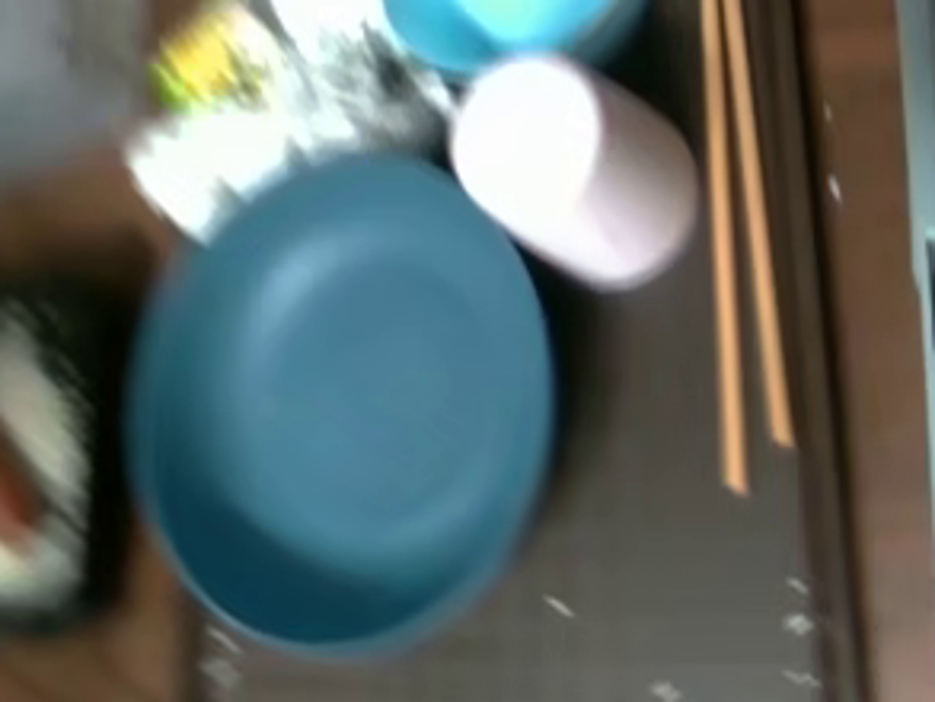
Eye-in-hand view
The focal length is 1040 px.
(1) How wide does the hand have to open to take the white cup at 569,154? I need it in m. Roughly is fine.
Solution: 0.06
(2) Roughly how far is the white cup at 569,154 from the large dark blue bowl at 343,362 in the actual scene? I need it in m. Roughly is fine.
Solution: 0.17
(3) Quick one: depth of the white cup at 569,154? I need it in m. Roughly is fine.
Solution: 0.34
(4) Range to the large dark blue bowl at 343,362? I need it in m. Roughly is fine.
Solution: 0.47
